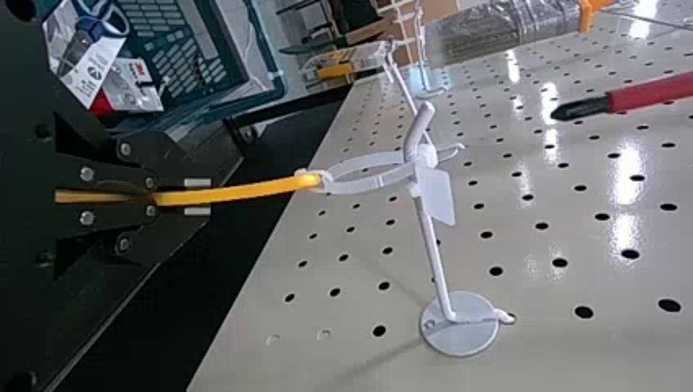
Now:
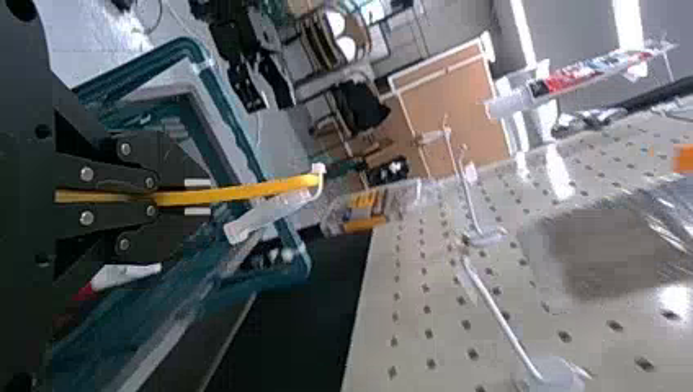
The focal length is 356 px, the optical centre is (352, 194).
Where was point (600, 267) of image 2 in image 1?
[463, 43]
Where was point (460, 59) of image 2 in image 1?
out of view
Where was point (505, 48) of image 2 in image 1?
out of view
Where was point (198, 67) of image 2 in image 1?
out of view
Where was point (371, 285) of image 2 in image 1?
[337, 125]
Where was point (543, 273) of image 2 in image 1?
[431, 52]
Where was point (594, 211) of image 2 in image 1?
[470, 13]
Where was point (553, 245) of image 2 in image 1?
[441, 35]
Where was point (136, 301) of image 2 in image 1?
[145, 126]
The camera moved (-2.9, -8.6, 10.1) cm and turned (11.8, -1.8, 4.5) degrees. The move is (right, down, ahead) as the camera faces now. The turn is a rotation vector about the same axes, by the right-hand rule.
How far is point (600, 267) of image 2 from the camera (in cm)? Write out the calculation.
In image 1: (463, 43)
Lens distortion: small
Without the rotation = (463, 43) rotated by (-11.8, 1.8, -4.5) degrees = (459, 115)
Disparity in y = 115 - 267 = -152 px
Pixels from centre = 115 - 194 = -79 px
Depth = (focal length * move down - pixels from centre * move ahead) / disparity = (356 * (-8.6) - (-79) * 10.1) / (-152) = (-3061.6 - (-797.9)) / (-152) = -2263.7 / (-152) = 14.9 cm
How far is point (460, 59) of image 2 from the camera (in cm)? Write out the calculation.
In image 1: out of view, so can't triangulate
Depth: about 349.0 cm
